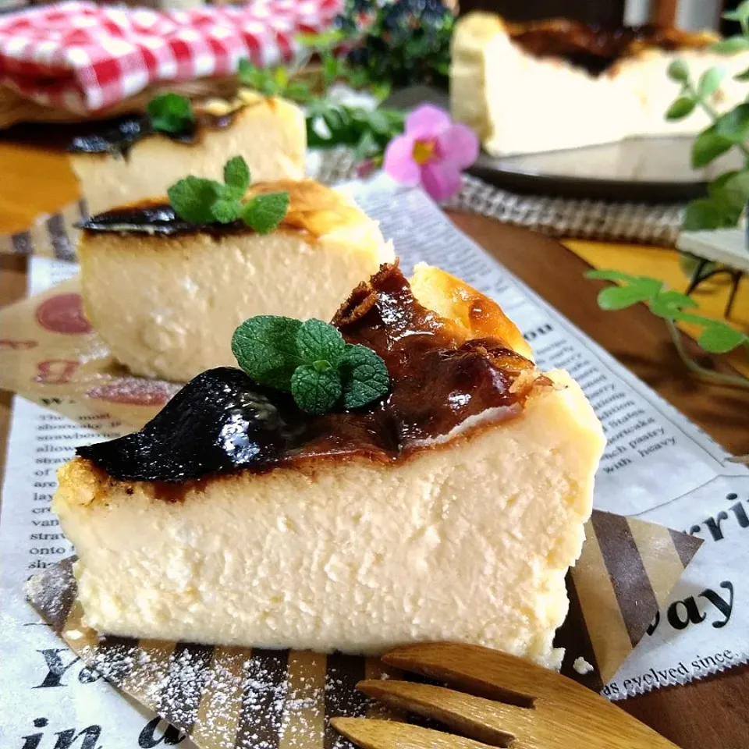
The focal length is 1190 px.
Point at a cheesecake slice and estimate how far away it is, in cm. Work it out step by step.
Location: (349, 495)
Endpoints: (76, 550), (603, 441)
Apparent size = √((603 − 76)² + (550 − 441)²) = 538 px
Real size ≈ 9.0 cm
Depth = focal length × real size / apparent size = 1190 × 9.0 / 538 = 19.9 cm
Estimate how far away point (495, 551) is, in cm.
19.7
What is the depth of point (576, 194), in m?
0.336
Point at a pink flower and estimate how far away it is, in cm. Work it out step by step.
Location: (431, 152)
Endpoints: (388, 173), (472, 131)
Apparent size = √((472 − 388)² + (173 − 131)²) = 94 px
Real size ≈ 2.7 cm
Depth = focal length × real size / apparent size = 1190 × 2.7 / 94 = 34.2 cm
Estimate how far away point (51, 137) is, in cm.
42.1
